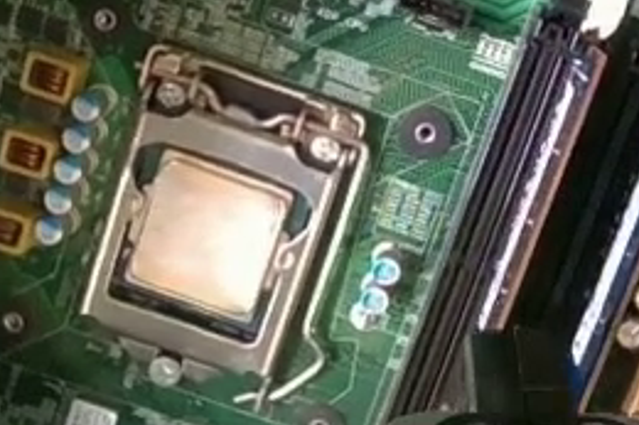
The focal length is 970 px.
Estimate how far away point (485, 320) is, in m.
0.206
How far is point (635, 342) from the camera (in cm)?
21.0
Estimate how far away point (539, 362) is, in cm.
14.2
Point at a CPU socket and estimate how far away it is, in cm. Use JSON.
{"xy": [246, 168], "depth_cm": 21.2}
